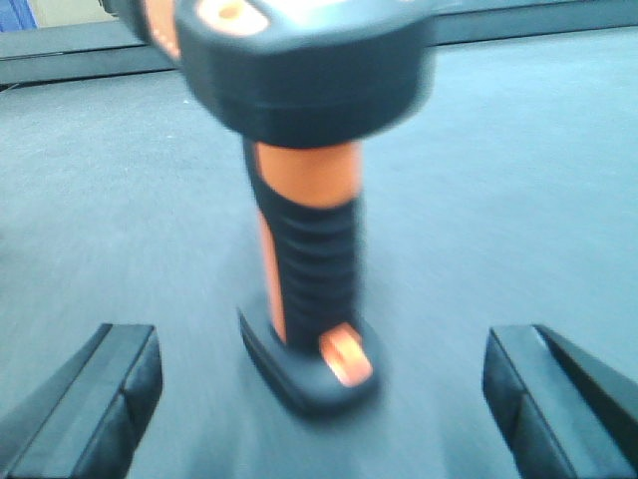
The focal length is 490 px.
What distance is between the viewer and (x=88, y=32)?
2.471 ft

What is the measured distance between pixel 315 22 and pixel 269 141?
3.8cm

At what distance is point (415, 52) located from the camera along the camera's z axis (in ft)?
0.381

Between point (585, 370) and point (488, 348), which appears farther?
point (488, 348)

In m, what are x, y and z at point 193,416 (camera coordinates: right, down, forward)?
(-0.055, 0.084, 0.219)

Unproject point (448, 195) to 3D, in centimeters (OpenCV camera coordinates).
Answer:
(9.7, -2.3, 37.2)

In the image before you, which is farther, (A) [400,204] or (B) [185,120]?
(B) [185,120]

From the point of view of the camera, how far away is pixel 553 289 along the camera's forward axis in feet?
0.895

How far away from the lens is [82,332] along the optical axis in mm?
273

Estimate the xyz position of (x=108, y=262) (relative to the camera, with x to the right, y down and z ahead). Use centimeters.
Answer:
(-14.0, 2.5, 33.1)

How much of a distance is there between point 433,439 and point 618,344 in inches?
4.17

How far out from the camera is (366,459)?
195mm

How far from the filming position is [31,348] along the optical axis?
265mm

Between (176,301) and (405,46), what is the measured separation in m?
0.221

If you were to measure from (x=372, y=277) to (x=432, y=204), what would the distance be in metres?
0.097

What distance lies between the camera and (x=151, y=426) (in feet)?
0.710

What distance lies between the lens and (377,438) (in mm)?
203

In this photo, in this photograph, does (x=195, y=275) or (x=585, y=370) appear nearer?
(x=585, y=370)

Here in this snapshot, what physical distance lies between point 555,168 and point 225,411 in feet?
1.032

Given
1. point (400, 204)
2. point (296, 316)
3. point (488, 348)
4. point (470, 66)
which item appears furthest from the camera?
point (470, 66)

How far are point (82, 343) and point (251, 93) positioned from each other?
0.200 meters

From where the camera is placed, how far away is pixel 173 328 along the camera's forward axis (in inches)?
10.59

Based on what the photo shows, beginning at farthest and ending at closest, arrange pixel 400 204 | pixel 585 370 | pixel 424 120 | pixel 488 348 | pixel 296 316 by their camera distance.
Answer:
1. pixel 424 120
2. pixel 400 204
3. pixel 296 316
4. pixel 488 348
5. pixel 585 370
